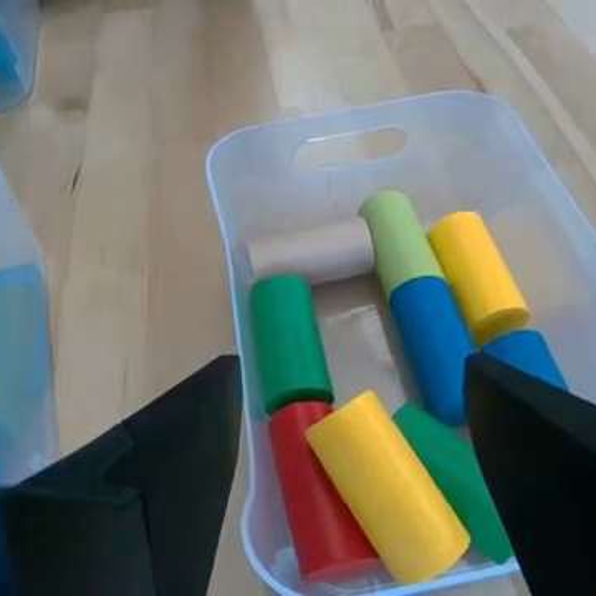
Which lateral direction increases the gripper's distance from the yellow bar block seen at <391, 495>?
left
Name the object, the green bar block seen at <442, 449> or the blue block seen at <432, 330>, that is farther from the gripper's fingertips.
the blue block
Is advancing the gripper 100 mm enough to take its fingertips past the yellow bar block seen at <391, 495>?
yes
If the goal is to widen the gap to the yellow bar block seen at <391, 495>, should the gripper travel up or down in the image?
up
